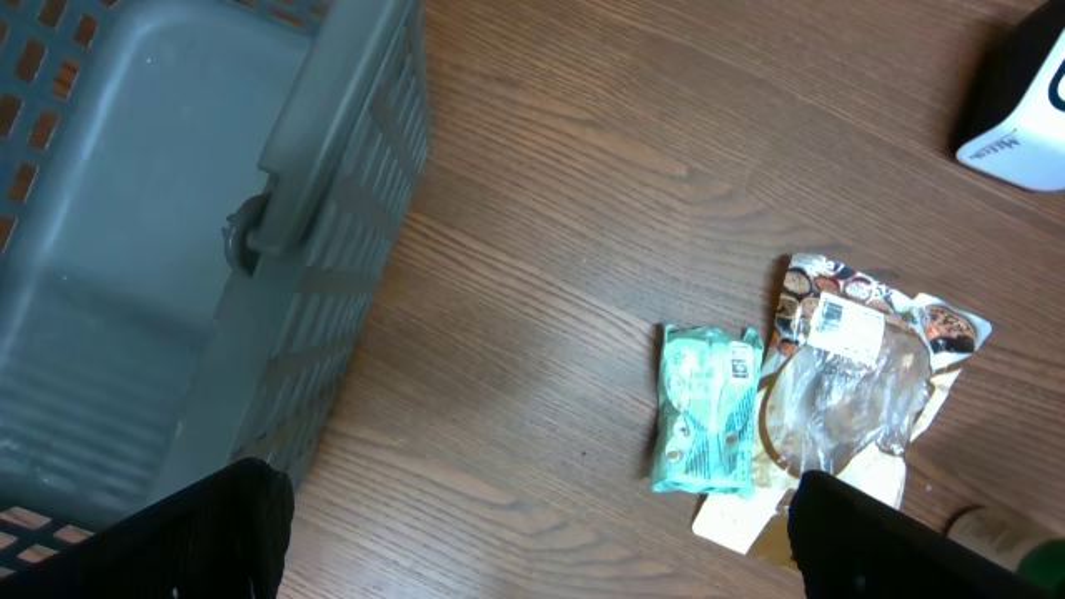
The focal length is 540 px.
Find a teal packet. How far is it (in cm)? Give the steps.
Location: (711, 363)
Endpoints: (701, 493), (713, 330)
Span in the image = sqrt((713 - 701)^2 + (493 - 330)^2) = 163 px
True span: about 11.5 cm
Depth = focal length * true span / span in the image = 540 * 11.5 / 163 = 38.1 cm
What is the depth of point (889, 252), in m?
0.421
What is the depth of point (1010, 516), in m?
0.410
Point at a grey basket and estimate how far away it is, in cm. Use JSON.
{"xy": [190, 105], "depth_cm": 38.1}
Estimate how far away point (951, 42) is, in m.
0.426
